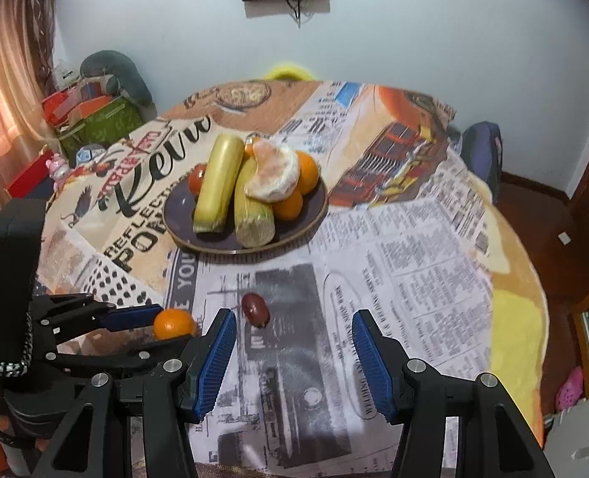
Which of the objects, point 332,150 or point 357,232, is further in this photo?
point 332,150

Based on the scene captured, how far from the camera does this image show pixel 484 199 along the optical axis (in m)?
0.291

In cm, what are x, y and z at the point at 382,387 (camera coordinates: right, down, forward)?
(2.8, 4.7, 6.9)

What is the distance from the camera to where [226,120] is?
19.12 inches

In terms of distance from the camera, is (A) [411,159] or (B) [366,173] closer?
(B) [366,173]

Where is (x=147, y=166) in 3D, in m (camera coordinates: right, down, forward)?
(-0.244, -0.123, 0.370)

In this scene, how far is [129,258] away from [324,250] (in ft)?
0.731

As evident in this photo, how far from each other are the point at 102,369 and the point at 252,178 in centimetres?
20.3

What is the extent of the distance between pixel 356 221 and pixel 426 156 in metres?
0.216

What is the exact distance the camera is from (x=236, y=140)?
26.0 cm

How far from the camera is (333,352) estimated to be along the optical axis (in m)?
0.181

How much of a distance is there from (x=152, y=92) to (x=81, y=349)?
1.675 metres

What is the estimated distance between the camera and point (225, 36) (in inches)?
40.21

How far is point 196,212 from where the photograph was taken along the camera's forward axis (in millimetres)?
247

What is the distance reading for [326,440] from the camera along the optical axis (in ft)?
0.445

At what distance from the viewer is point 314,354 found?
0.180 meters

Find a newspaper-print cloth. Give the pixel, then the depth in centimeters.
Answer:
(405,248), 24.4 centimeters

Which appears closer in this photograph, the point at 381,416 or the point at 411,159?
the point at 381,416
